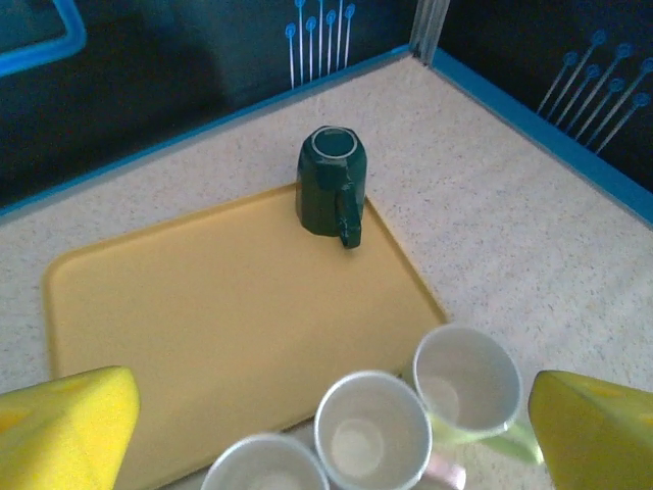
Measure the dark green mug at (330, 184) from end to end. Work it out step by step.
Physical size: about 12.4 cm
Opposite edges: (328, 235), (333, 127)
Apparent size = sqrt((333 - 328)^2 + (235 - 127)^2) = 108 px
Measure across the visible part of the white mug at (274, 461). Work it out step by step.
Physical size: about 6.7 cm
Opposite edges: (215, 461), (318, 461)
Apparent size = 318 - 215 = 103 px
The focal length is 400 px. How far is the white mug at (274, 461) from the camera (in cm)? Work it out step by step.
Depth = focal length * physical size / apparent size = 400 * 6.7 / 103 = 26.0 cm
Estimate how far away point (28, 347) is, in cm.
39.2
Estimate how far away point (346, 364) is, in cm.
39.5
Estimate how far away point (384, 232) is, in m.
0.48
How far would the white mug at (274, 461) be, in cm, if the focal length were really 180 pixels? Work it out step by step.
Depth = focal length * physical size / apparent size = 180 * 6.7 / 103 = 11.7 cm
